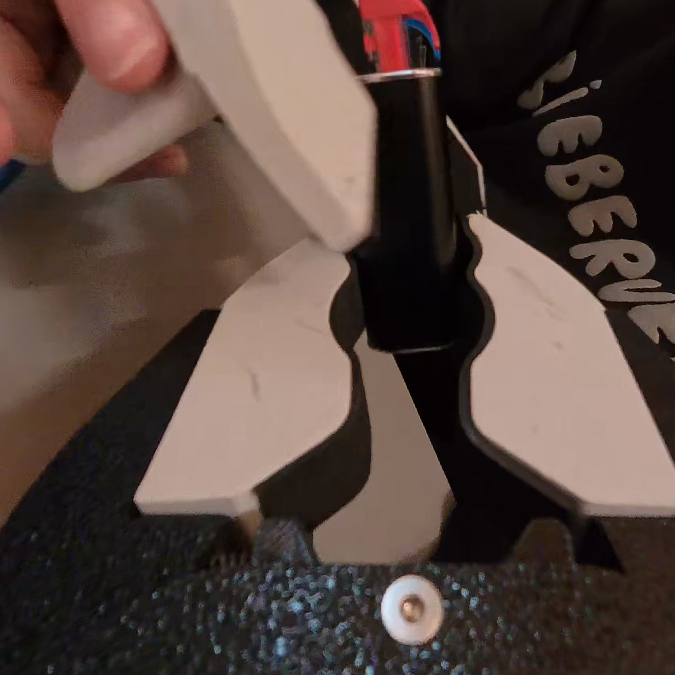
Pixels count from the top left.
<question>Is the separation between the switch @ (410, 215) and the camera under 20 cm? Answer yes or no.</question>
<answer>yes</answer>
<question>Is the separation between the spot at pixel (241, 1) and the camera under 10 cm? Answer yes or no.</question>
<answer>yes</answer>
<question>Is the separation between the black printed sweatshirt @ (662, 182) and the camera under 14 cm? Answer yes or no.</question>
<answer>no</answer>
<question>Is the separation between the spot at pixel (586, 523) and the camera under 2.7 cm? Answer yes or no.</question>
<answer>no</answer>
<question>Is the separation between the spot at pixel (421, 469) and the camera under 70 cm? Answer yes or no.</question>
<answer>yes</answer>
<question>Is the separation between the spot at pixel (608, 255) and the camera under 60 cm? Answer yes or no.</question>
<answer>yes</answer>
